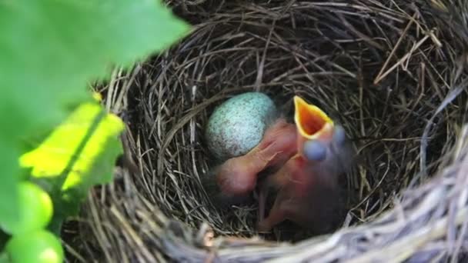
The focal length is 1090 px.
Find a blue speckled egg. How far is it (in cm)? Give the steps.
Pixel: (239, 124)
Endpoints: (210, 151), (269, 97)
Span in pixels = sqrt((269 - 210)^2 + (151 - 97)^2) = 80 px
True span ≈ 3.0 cm
Distance = focal length * true span / span in pixels = 1090 * 3.0 / 80 = 40.9 cm
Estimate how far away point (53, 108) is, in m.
0.25
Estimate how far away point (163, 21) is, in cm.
27.0
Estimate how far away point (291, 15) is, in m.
0.42
